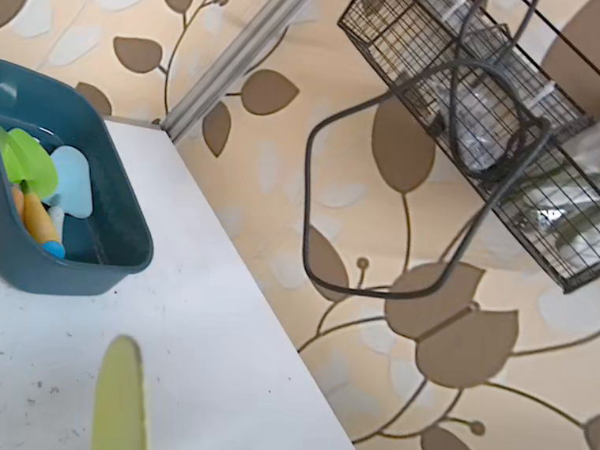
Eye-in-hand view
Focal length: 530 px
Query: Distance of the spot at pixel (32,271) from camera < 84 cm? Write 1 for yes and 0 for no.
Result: 1
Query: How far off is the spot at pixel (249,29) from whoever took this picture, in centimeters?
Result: Depth: 83.2 cm.
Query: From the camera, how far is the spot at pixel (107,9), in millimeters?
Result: Close to 611 mm.
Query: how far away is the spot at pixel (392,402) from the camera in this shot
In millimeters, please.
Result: The depth is 800 mm.
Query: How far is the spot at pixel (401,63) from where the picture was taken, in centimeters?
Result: 70.0 cm.
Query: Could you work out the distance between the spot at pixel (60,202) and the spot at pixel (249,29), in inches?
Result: I get 17.5 in.
